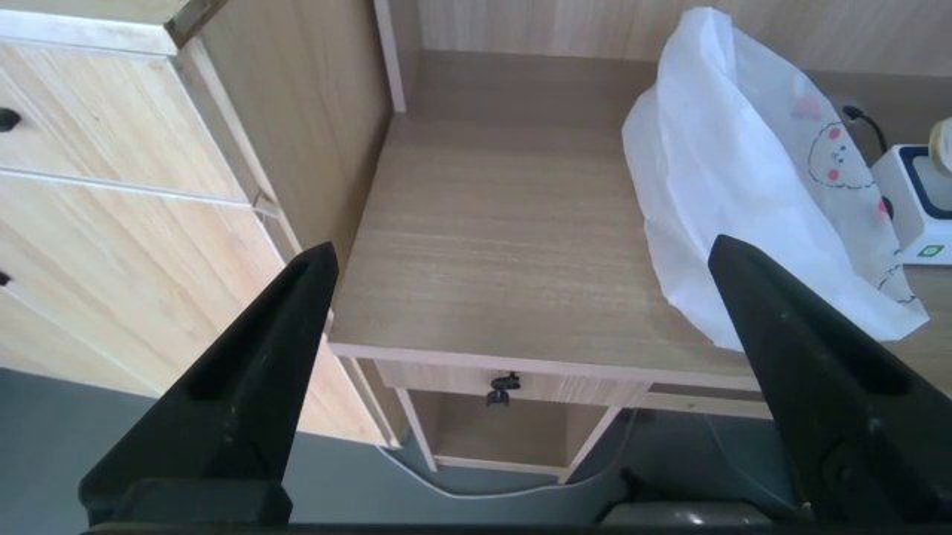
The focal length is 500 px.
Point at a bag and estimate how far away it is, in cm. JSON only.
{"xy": [751, 173], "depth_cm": 39.4}
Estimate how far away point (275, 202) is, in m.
0.406
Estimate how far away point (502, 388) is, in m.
0.475
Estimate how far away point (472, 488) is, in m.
1.022
